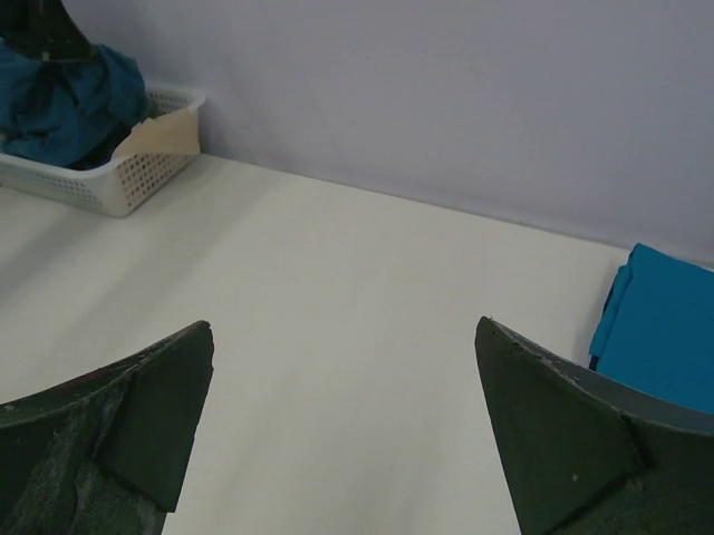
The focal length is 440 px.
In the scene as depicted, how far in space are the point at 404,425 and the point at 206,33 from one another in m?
0.599

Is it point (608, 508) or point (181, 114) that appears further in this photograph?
point (181, 114)

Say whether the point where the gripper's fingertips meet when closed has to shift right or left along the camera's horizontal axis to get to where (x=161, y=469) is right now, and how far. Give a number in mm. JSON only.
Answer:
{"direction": "left", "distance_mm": 44}

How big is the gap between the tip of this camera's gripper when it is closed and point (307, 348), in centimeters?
33.6

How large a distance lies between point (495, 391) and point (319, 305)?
1.300 feet

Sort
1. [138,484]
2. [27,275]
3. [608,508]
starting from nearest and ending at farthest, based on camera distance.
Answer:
[608,508] → [138,484] → [27,275]

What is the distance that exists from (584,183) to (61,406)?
60.4 centimetres

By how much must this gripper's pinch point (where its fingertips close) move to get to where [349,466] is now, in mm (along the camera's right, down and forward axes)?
(-3, 153, 236)

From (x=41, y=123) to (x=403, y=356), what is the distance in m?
0.599

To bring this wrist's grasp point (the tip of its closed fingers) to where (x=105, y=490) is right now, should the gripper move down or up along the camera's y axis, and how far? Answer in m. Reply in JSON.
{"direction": "down", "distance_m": 0.022}

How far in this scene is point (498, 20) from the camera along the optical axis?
1.542 ft

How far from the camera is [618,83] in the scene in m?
0.464

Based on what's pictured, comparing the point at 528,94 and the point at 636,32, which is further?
the point at 528,94

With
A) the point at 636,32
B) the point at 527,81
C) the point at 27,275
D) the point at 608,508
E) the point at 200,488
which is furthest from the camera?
the point at 27,275

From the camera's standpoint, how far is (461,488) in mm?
368

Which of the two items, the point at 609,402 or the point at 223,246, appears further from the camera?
the point at 223,246

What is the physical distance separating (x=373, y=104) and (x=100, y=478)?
1.926 ft

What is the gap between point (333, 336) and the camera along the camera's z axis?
48.5 centimetres

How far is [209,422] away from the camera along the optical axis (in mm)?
419

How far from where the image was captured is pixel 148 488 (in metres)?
0.100

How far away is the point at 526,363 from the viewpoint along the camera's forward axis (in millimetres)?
109

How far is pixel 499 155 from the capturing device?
0.575 m

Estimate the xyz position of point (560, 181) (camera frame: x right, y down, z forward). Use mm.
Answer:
(265, -117, 565)

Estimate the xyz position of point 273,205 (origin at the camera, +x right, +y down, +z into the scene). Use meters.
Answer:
(-0.125, -0.099, 0.657)

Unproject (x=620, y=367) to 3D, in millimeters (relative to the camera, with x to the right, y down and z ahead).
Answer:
(240, 87, 394)

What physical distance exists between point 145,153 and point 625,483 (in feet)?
2.145

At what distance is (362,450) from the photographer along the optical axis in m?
0.395
